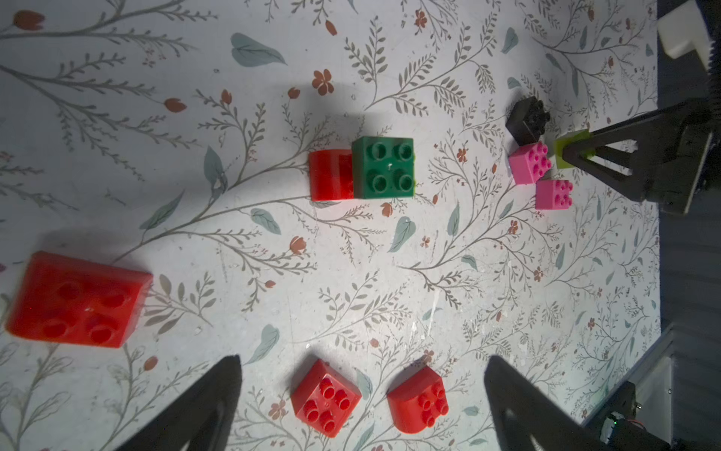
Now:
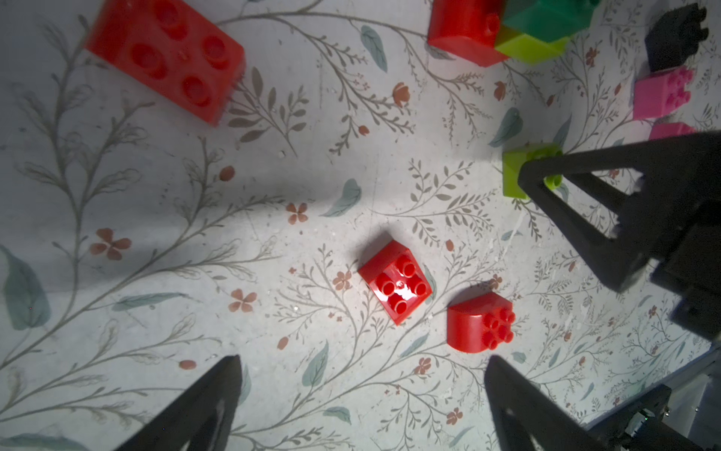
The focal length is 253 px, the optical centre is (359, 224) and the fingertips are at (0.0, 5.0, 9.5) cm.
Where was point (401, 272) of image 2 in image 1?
[323, 396]
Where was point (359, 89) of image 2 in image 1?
[258, 255]
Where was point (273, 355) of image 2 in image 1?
out of view
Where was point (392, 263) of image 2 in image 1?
[315, 389]
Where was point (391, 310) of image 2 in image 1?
[322, 430]
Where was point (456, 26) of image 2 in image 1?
[328, 194]
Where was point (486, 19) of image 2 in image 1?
[348, 185]
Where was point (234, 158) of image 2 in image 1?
[155, 349]
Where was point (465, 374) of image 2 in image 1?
[420, 445]
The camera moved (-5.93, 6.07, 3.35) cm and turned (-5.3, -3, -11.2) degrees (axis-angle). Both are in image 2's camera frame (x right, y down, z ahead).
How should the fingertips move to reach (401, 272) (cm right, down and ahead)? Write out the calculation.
Same point in image 1: (323, 396)
Lens distortion: small
Without the rotation = (323, 396) rotated by (5.3, 3, 11.2) degrees = (310, 354)
Parallax in x = 310 - 401 = -91 px
Pixels from centre = 310 - 359 = -49 px
Depth = (focal length * move right - pixels from centre * move ahead) / parallax = (253 * (-5.93) - (-49) * 3.35) / (-91) = (-1500.29 - (-164.15)) / (-91) = -1336.14 / (-91) = 14.7 cm
Right of the camera ≈ 2.5 cm
Down from the camera ≈ 2.6 cm
Offset = (right, down, depth) - fingertips = (2.5, 2.6, 14.7) - (0.0, 5.0, 9.5) = (2.5, -2.4, 5.2) cm
Would closing now pinch that exact spot? no
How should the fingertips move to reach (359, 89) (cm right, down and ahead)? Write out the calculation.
Same point in image 1: (258, 255)
Lens distortion: small, but non-square pixels can throw off triangulation
Estimated depth ≈ 13.9 cm
Right of the camera ≈ 0.0 cm
Down from the camera ≈ -7.0 cm
Offset = (right, down, depth) - fingertips = (0.0, -7.0, 13.9) - (0.0, 5.0, 9.5) = (0.0, -12.0, 4.4) cm
Would closing now pinch that exact spot? no
